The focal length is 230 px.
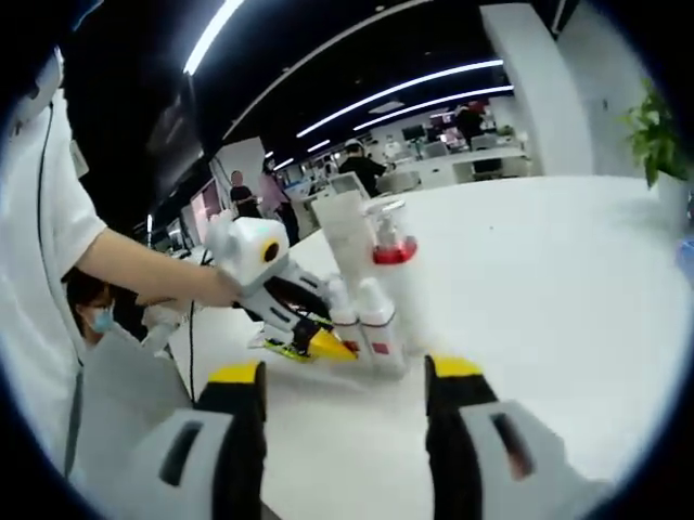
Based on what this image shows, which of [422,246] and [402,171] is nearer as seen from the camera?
[422,246]

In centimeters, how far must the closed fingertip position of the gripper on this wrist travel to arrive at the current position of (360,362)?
11.0

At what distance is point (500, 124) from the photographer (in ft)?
11.637

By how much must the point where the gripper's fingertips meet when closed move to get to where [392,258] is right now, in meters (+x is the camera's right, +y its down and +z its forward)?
(0.030, -0.056, 0.069)

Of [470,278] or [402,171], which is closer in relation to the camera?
[470,278]

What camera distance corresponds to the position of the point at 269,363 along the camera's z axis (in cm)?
29.9

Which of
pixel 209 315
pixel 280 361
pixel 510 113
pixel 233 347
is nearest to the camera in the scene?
pixel 280 361

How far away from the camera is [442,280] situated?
1.125 feet

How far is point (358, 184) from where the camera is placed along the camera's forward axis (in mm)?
2190

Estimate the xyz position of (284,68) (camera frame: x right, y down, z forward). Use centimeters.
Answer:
(-80.6, -254.0, 215.4)

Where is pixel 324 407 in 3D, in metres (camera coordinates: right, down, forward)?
(-0.022, 0.159, 0.204)

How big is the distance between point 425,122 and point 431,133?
0.298m

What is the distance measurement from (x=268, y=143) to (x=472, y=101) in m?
4.820

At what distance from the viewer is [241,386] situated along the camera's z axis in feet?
0.251

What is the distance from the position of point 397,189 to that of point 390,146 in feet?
8.354

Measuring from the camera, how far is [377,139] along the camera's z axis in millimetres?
4614

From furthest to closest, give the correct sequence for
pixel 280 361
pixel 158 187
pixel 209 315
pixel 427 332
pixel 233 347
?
1. pixel 158 187
2. pixel 209 315
3. pixel 233 347
4. pixel 280 361
5. pixel 427 332

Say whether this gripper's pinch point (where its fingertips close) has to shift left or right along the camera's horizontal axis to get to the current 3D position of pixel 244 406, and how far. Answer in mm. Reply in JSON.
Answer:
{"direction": "left", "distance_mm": 48}

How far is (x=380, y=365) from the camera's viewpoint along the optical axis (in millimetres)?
211

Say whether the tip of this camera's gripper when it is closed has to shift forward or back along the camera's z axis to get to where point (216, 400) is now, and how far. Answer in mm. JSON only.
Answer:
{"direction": "back", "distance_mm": 64}

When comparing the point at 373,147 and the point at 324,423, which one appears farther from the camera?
the point at 373,147

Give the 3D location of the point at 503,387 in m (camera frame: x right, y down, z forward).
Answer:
(0.147, 0.119, 0.146)

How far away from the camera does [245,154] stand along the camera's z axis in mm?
4245

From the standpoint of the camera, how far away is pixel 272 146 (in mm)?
4569

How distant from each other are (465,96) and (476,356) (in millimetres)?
5712

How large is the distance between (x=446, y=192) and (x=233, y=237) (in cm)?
90.3

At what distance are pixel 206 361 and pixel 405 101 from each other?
5.478m
